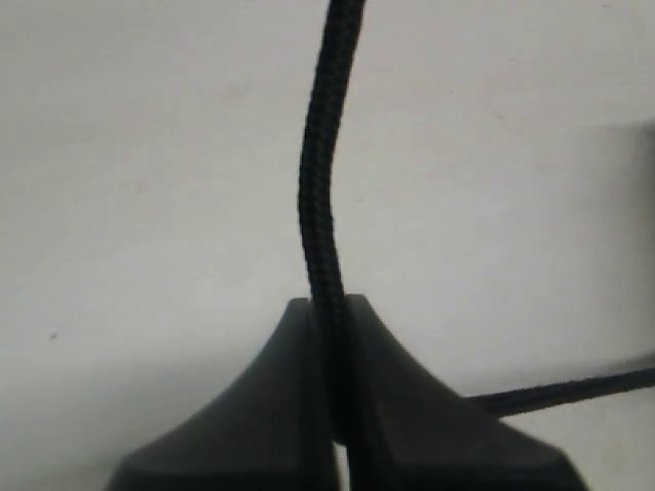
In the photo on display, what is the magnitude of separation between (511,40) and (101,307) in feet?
1.122

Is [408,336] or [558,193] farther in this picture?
[558,193]

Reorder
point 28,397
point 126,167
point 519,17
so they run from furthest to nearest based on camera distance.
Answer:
point 519,17 > point 126,167 > point 28,397

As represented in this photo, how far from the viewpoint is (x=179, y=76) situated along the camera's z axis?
30.2 cm

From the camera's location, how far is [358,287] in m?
0.288

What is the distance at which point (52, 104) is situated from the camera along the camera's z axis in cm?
27.5

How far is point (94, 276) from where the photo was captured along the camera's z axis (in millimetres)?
252

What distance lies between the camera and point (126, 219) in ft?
0.871

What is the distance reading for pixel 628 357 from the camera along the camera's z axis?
326 millimetres

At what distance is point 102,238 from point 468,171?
228mm

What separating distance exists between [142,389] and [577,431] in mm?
245

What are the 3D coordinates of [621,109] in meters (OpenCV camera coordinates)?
(0.233, -0.089, 0.400)

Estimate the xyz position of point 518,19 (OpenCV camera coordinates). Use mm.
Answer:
(152, -160, 401)

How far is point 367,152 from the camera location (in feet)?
1.055

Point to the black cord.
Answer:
(318, 174)

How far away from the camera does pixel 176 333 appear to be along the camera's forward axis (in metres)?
0.253

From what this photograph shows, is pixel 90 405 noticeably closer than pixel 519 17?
Yes

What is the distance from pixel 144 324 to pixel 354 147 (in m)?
0.162
